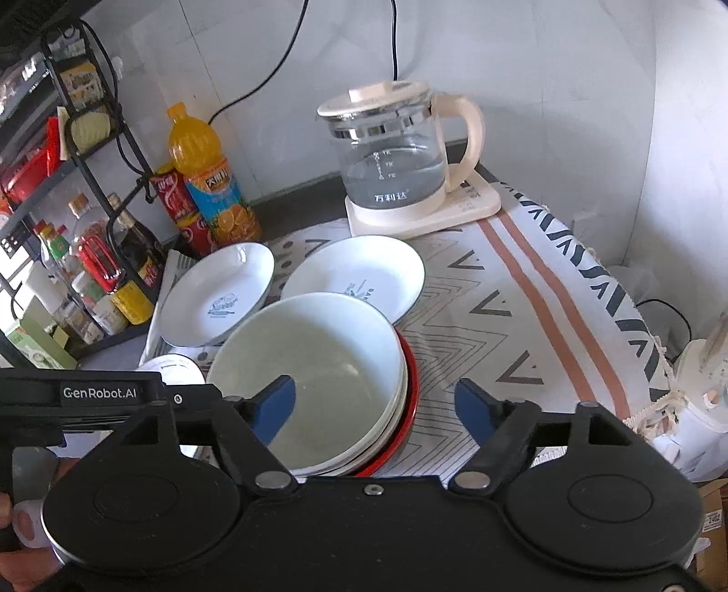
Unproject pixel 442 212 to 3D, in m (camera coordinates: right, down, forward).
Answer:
(0.096, -0.121, 0.451)

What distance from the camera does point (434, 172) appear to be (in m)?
0.419

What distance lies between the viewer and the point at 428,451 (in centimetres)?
27.3

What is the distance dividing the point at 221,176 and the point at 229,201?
0.046 metres

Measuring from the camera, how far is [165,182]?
0.462 meters

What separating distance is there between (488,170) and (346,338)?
1.677 feet

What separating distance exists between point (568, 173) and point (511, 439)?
30.75 inches

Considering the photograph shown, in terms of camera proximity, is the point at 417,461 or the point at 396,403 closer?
the point at 396,403

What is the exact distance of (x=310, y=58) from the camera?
0.429 meters

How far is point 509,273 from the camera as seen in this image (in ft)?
1.233

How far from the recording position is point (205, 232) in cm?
53.7

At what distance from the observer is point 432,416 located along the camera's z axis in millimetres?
291

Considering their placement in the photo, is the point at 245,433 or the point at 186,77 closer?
the point at 245,433

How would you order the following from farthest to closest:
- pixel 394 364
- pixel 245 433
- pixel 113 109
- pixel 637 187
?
1. pixel 637 187
2. pixel 113 109
3. pixel 394 364
4. pixel 245 433

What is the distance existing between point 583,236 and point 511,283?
0.609 metres

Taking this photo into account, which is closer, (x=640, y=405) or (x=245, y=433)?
(x=245, y=433)

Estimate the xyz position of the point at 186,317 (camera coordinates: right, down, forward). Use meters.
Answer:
(-0.285, 0.025, 0.464)

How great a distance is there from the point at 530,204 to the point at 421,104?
217 mm

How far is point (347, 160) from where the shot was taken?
40.7cm

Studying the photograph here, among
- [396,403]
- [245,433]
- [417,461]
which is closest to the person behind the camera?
[245,433]

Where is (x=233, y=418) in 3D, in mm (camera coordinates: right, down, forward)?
(-36, 30, 78)

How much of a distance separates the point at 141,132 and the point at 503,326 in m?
0.636

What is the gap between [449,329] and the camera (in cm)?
34.6
